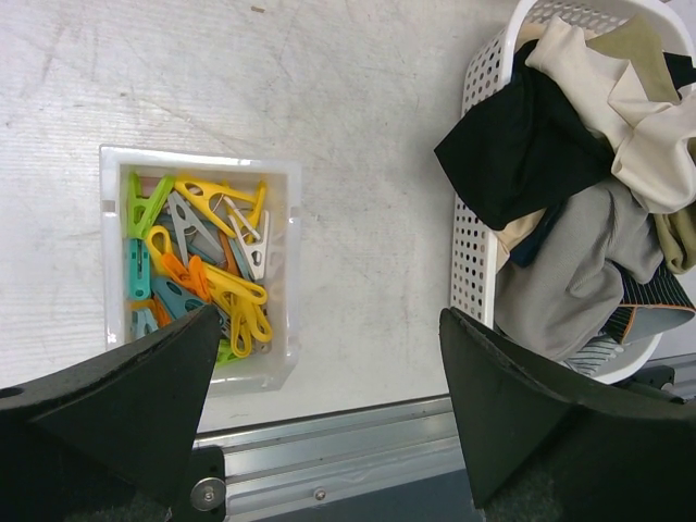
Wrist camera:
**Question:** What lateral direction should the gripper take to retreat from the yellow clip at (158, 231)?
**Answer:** right

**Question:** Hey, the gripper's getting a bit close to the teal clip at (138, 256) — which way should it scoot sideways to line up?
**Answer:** left

